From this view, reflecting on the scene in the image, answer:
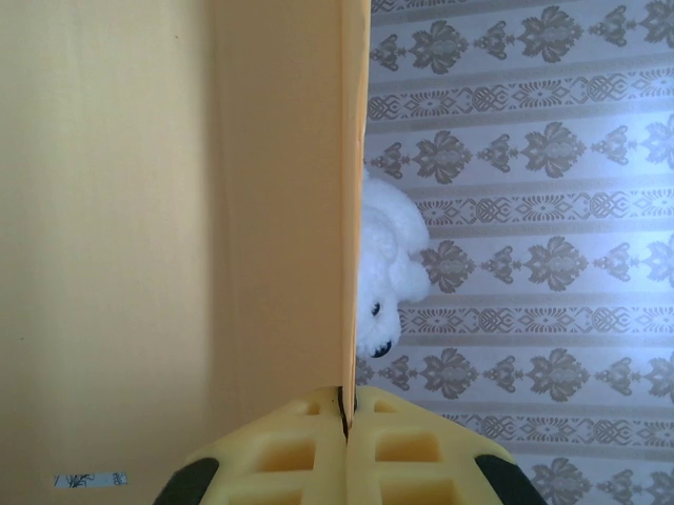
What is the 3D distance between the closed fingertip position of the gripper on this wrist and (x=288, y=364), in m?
0.025

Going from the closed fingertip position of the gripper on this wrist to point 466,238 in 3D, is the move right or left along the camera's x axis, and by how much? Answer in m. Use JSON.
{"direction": "right", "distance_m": 0.161}

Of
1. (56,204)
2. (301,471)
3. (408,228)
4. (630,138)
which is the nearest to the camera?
(301,471)

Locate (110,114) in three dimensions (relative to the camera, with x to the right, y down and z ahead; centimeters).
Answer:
(-5.6, -3.4, 9.9)

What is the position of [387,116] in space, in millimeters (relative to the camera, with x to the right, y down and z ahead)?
(62, -179, 541)

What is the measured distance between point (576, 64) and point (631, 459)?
0.494m

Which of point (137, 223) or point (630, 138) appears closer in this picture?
point (137, 223)

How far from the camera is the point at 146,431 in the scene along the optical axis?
113 millimetres

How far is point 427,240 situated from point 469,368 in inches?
7.59

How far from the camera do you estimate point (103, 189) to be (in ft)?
0.329

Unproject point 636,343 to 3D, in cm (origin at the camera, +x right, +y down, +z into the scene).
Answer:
(36.5, 11.2, 50.0)

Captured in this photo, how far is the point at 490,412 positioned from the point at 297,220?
1.719 feet

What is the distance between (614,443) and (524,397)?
0.391 ft

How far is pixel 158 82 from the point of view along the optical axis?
0.102m

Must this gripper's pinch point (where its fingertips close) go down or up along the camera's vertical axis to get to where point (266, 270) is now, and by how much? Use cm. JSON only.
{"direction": "up", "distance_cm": 3.1}

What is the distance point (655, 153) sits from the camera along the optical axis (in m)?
0.489

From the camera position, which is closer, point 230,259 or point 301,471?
point 301,471

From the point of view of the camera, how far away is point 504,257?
0.523 m

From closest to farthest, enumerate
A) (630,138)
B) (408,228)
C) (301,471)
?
1. (301,471)
2. (408,228)
3. (630,138)

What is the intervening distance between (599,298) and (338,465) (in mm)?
549

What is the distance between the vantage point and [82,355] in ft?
0.343

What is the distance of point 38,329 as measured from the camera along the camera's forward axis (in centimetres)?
10.1

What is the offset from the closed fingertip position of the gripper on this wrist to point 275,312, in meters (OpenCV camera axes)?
(-0.019, -0.019, 0.018)

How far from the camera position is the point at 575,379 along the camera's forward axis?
1.686 ft

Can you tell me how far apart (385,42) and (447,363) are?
1.410 feet

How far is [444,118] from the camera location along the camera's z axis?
52.8 centimetres

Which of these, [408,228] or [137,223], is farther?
[408,228]
